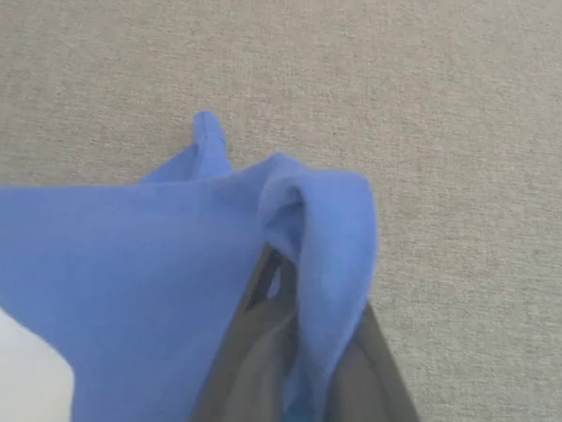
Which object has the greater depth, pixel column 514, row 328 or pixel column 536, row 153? I'd go with pixel column 536, row 153.
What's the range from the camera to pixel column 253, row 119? Somewhere near 23.4 centimeters.
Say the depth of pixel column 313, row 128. Approximately 23.7 centimeters.
